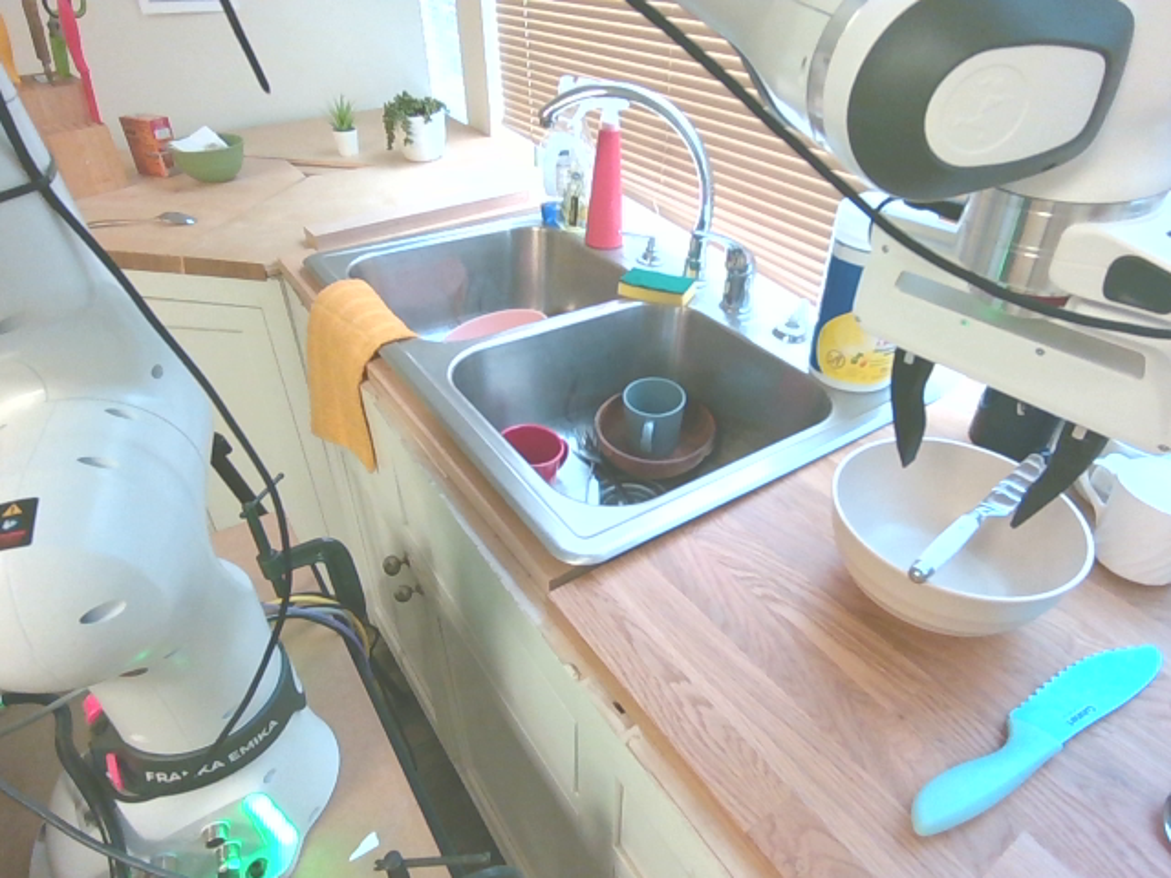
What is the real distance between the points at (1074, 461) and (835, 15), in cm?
27.9
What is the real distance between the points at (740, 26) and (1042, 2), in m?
0.15
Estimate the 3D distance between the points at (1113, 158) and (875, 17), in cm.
13.0
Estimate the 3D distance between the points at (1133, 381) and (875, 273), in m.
0.15
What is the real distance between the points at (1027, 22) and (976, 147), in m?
0.04
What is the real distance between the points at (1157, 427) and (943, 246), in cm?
14.4
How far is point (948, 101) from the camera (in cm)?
28.7
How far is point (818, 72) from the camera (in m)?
0.33
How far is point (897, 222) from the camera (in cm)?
44.9
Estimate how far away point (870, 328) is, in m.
0.48
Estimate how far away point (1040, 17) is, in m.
0.27
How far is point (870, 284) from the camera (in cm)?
46.8
